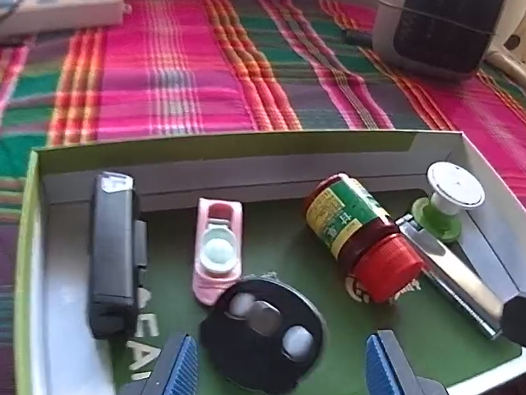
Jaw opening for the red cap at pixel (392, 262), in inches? About 1.1 inches across.
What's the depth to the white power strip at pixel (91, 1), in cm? Somewhere near 32.2 centimetres.
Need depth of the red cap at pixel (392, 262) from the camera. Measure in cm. Somewhere near 17.9 centimetres.
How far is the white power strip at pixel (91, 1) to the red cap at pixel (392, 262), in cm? The distance is about 33.1 centimetres.
